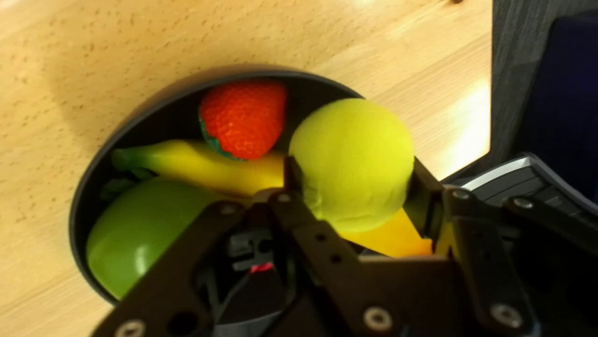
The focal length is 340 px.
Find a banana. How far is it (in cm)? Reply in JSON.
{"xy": [201, 163], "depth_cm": 18.8}
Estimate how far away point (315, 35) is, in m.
0.208
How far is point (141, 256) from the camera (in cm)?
15.4
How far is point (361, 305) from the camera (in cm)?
7.1
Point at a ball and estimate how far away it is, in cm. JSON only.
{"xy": [352, 144], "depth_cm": 14.7}
